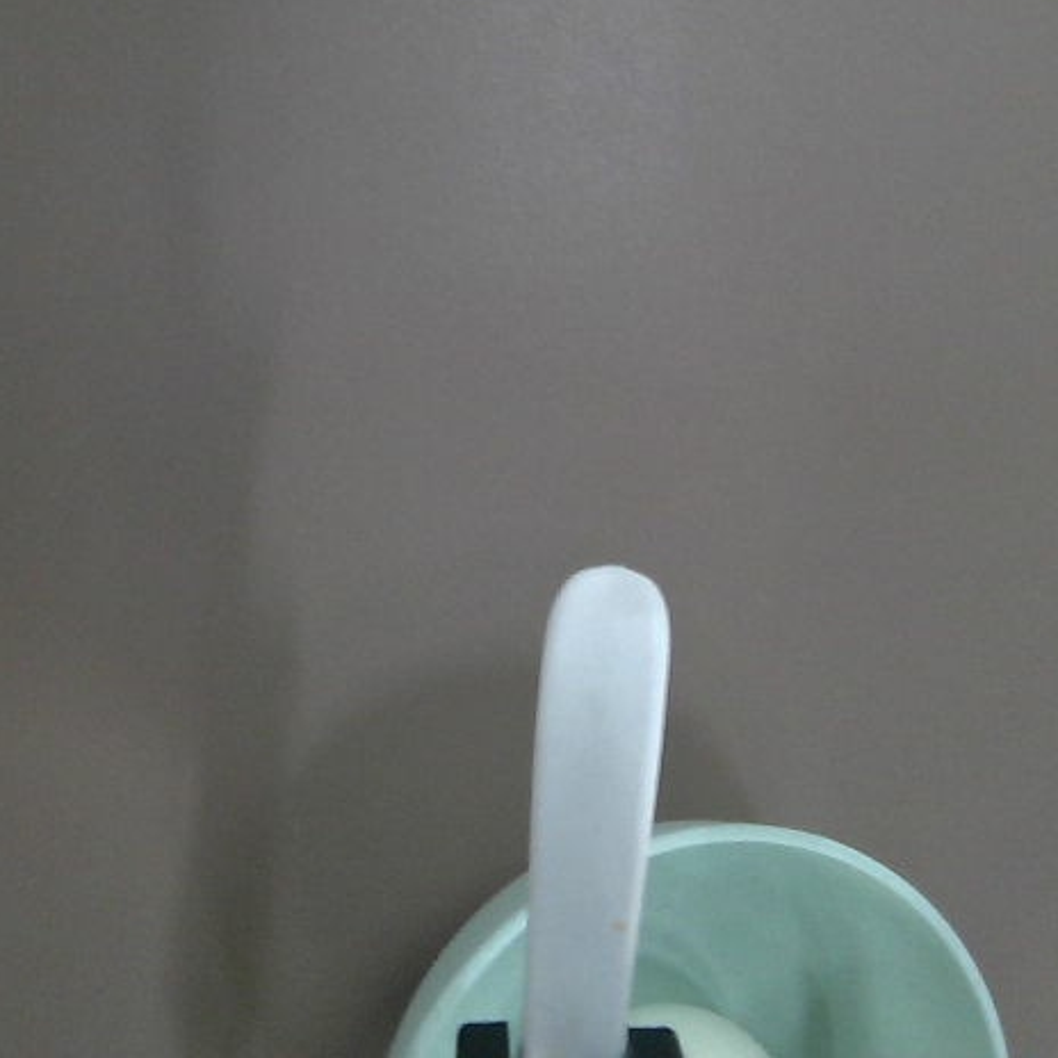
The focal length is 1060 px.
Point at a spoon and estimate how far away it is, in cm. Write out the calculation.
Pixel: (593, 808)
Edges: (531, 808), (654, 818)
Size in pixels = sqrt((654 - 531)^2 + (818 - 808)^2) = 123 px
Actual size: about 1.4 cm
Distance from the camera = focal length * actual size / size in pixels = 1060 * 1.4 / 123 = 12.1 cm
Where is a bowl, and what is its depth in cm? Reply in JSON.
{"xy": [824, 947], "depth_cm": 23.3}
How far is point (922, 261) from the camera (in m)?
0.285
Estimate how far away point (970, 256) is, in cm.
28.9
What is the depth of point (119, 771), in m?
0.226
